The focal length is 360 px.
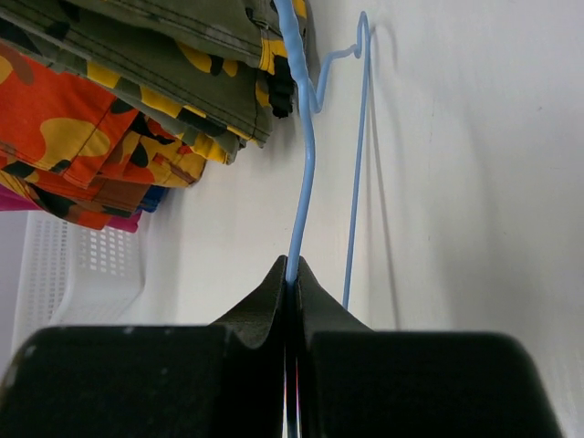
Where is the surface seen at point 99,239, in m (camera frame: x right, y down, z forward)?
(-0.250, 0.023, 0.452)

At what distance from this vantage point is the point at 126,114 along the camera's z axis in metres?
0.332

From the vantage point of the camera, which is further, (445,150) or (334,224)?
(334,224)

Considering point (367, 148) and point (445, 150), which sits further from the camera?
point (367, 148)

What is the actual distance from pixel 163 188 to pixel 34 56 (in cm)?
28.4

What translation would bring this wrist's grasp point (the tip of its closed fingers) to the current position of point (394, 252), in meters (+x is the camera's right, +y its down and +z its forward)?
(0.069, 0.004, 0.096)

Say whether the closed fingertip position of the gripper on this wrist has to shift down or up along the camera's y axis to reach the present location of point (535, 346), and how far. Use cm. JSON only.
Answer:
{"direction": "down", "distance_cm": 4.7}

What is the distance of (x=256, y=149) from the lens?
383mm

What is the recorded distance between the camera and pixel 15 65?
27.1 centimetres

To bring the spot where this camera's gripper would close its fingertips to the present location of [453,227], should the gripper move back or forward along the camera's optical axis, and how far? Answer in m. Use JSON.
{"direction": "forward", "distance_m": 0.071}

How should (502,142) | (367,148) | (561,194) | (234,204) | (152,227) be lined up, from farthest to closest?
(152,227)
(234,204)
(367,148)
(502,142)
(561,194)

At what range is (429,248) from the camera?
9.03 inches

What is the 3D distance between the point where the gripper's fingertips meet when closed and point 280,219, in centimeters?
18.6

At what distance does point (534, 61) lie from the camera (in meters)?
0.207

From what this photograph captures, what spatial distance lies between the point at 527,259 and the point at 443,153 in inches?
3.30

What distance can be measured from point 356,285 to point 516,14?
0.667 feet

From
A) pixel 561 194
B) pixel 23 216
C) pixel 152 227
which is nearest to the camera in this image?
pixel 561 194

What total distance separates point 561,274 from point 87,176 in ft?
1.223

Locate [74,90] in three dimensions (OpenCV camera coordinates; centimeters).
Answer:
(-18.7, -11.0, 29.8)

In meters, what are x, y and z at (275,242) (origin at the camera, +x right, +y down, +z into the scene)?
(-0.019, 0.019, 0.333)

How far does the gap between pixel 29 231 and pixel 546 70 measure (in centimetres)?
78.0

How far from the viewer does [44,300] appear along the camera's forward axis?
2.033 feet

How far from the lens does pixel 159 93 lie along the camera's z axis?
0.236 m

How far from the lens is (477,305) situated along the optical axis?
20.3 cm

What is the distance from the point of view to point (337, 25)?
1.092 feet

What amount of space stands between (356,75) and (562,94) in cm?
15.6

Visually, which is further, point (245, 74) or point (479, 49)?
point (245, 74)
